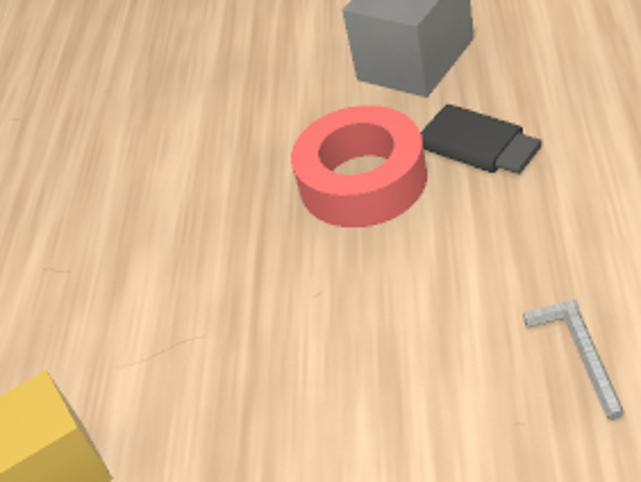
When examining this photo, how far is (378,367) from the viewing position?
0.36 meters

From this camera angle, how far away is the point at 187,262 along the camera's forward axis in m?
0.41

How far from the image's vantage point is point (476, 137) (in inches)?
16.49

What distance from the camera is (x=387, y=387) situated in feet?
1.15

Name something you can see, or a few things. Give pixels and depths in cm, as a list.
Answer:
- hex key (585, 351): 33.8 cm
- plug (478, 139): 41.8 cm

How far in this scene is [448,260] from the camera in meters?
0.39

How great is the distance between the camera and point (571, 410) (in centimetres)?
33.0

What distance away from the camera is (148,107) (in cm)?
49.2
